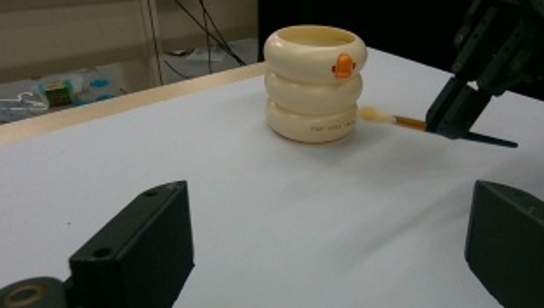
the holder distance to camera = 35.3 cm
